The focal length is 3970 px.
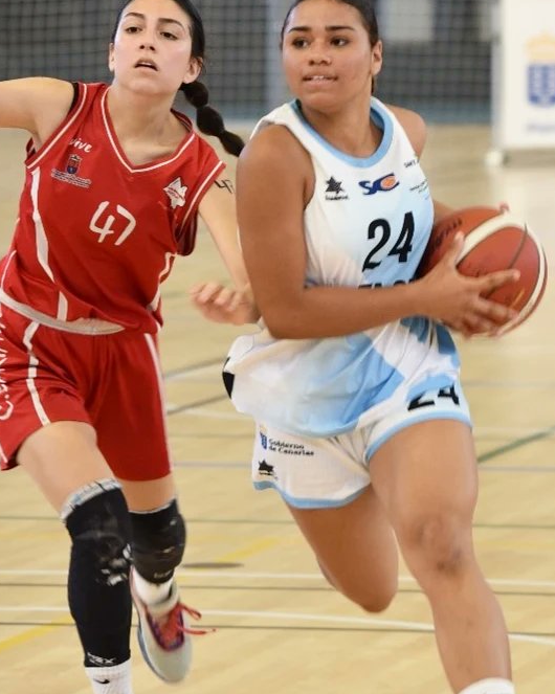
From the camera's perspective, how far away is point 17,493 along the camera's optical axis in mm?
13020

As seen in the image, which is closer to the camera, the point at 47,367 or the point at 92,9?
the point at 47,367

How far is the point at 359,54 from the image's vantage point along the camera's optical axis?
7.47 meters

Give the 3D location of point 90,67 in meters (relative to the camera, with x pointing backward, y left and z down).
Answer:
(-44.52, 2.10, -3.14)

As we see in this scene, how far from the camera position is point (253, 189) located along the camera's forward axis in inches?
285

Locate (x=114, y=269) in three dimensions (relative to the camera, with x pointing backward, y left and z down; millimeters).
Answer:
(-8318, 342, -163)

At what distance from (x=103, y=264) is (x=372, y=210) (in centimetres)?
109

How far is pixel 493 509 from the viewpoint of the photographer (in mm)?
12247

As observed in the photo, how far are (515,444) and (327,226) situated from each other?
6885 mm

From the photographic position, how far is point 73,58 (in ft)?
146

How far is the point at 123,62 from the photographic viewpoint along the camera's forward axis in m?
8.29

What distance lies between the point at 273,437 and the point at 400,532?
82 cm

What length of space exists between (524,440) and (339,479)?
265 inches

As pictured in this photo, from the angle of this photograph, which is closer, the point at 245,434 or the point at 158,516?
the point at 158,516

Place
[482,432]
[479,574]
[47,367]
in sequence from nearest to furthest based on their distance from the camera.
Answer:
[479,574] → [47,367] → [482,432]

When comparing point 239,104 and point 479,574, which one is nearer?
point 479,574

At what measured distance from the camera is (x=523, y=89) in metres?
32.6

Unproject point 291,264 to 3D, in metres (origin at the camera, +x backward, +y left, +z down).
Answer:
(-7.21, -0.03, -0.15)

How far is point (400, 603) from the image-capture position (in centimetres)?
1019

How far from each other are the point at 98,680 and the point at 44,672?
1.26 m

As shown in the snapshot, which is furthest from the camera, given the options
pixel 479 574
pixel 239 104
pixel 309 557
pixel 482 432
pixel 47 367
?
pixel 239 104

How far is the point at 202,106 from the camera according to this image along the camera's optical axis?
29.3 ft

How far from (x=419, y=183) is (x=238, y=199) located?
0.45 metres
